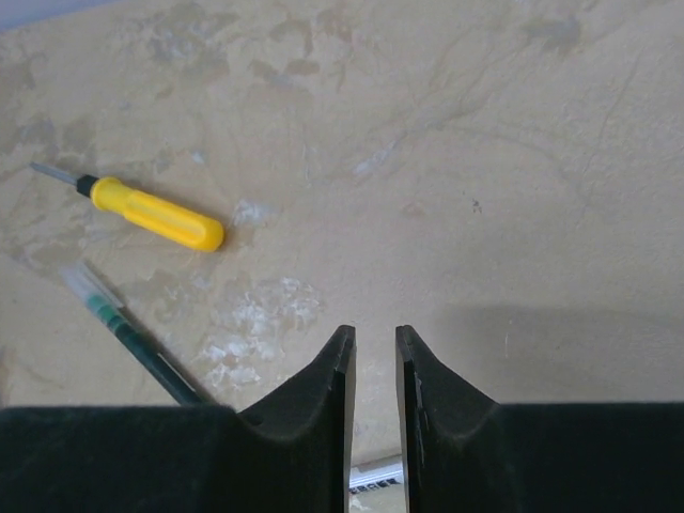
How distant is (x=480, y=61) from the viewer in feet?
0.643

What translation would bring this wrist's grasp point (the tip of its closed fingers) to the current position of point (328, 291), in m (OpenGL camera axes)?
(-0.016, 0.013, -0.064)

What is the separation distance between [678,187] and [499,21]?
0.100 meters

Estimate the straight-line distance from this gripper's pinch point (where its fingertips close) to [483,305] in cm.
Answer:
5.8

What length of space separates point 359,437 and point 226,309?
9.0 cm

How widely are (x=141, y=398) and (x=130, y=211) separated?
0.096 meters

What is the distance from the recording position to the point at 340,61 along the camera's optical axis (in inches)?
8.87

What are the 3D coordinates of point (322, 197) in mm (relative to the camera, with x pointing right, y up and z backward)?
(-9, 28, -219)

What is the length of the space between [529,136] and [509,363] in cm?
9.2

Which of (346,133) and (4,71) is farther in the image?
(4,71)

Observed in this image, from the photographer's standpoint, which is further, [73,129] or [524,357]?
[73,129]

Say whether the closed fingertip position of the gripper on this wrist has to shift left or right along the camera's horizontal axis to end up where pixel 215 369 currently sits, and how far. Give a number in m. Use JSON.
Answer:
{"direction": "left", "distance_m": 0.072}

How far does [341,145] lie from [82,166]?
0.557ft

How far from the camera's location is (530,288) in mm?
175

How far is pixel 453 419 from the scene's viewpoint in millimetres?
73

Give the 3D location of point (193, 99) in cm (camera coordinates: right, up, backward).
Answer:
(-8.0, 8.5, -26.1)

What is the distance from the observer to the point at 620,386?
0.157 meters

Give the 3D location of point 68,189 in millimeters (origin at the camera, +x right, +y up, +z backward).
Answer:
(-164, 40, -293)

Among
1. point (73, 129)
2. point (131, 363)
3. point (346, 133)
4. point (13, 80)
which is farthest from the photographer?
point (13, 80)

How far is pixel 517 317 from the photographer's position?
0.575 ft

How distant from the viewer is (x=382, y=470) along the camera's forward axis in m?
0.180

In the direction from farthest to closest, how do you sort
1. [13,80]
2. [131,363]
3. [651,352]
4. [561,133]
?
1. [13,80]
2. [131,363]
3. [561,133]
4. [651,352]

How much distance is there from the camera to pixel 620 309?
161 mm

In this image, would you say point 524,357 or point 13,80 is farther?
point 13,80

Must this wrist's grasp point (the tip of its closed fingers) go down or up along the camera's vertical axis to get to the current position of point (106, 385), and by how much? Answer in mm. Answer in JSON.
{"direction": "down", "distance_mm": 41}

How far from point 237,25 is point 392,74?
0.323 ft

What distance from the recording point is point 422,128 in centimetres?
20.3
